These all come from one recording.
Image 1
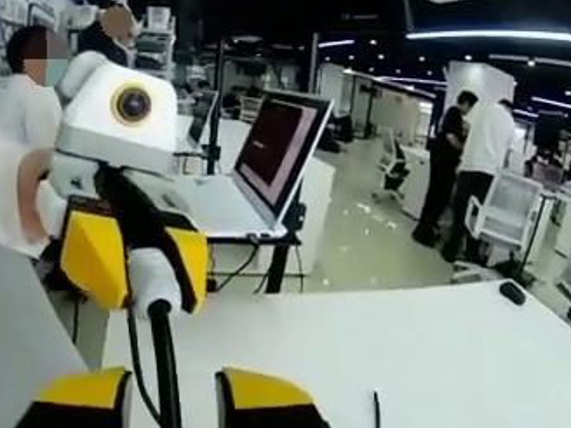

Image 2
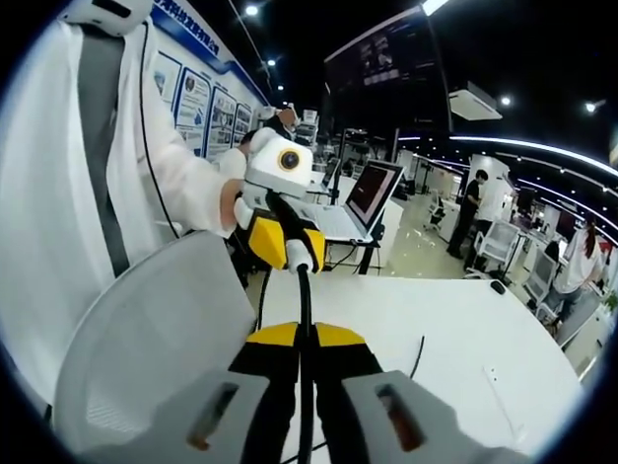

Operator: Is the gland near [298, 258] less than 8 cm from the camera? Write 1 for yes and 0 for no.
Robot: 0
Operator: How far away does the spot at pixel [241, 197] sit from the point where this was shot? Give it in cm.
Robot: About 22 cm
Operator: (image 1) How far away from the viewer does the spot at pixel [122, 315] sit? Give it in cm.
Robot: About 55 cm
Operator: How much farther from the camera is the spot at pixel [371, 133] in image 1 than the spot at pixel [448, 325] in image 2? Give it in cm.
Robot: 519 cm
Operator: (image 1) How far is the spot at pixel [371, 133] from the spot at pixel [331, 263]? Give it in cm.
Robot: About 347 cm
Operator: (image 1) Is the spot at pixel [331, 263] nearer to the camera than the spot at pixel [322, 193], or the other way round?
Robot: The spot at pixel [322, 193]
